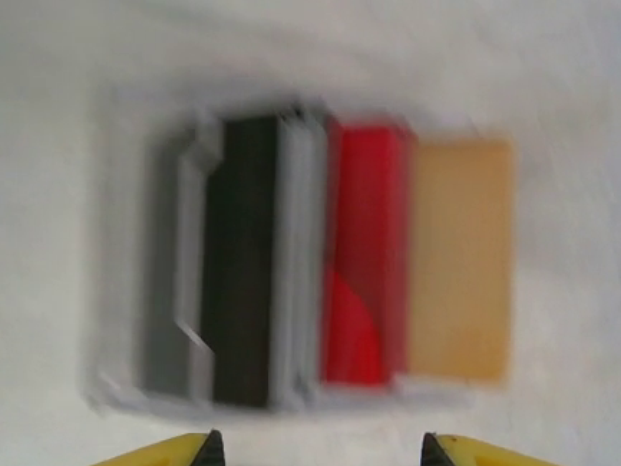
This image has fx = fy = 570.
Which of the two, the tan-yellow card @ 461,265 or the black card @ 245,277, is further from the camera? The tan-yellow card.
From the tray @ 119,265, how far is pixel 360,462? 14.0 cm.
How far is the red card @ 363,258 from me, looking through this camera? 17.9 cm.
Is pixel 360,462 at less than 20 cm from the camera? No.
How far is it from the black card @ 245,277 over to the tan-yellow card @ 461,265? 7.7 cm.
